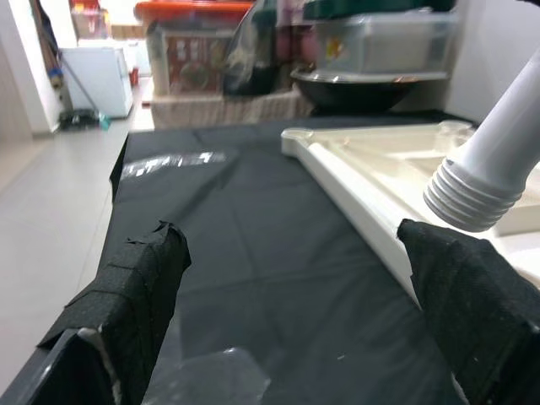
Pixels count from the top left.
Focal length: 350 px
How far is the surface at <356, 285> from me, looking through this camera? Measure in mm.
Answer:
approx. 312 millimeters
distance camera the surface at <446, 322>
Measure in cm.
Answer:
approx. 7.9 centimeters
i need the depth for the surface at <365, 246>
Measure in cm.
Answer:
approx. 36.4 centimeters
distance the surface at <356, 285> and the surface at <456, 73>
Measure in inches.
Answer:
approx. 32.5 inches
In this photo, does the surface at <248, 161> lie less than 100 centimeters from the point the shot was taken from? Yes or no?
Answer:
yes
